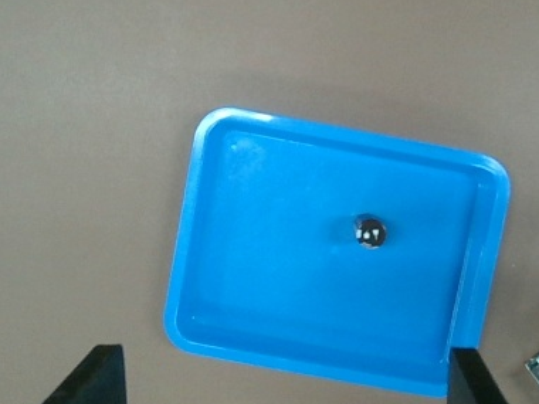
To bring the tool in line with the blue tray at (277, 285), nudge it left.
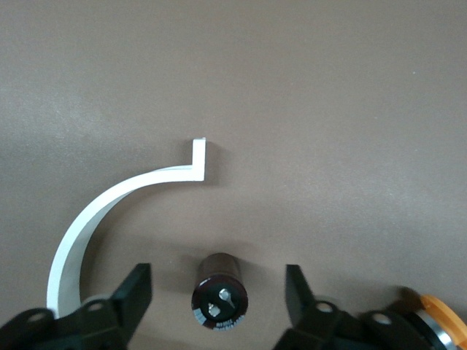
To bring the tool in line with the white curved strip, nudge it left.
